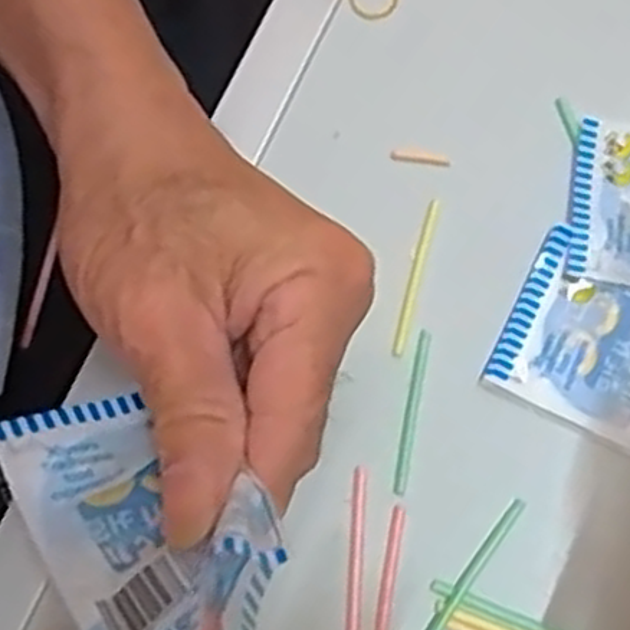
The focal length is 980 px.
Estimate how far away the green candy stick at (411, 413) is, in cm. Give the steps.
Edge pixels: (425, 330), (397, 496)
Physical span ~ 5.9 cm
Span in pixels = sqrt((425 - 397)**2 + (496 - 330)**2) = 168 px
Distance = focal length * physical span / span in pixels = 980 * 5.9 / 168 = 34.4 cm
